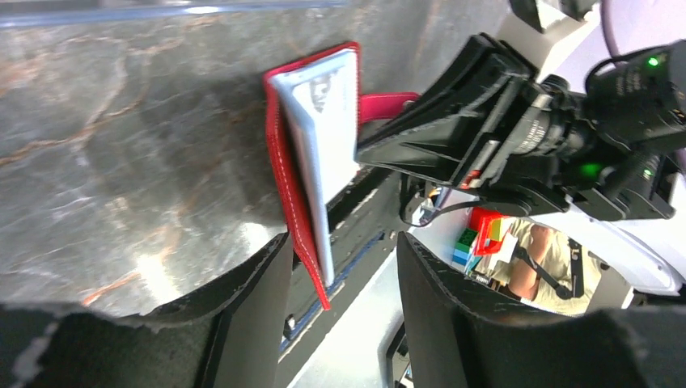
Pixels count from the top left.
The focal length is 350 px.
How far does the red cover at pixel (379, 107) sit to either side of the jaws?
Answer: About 0.027 metres to the right, I think.
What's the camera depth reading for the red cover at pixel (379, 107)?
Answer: Maybe 0.279 metres.
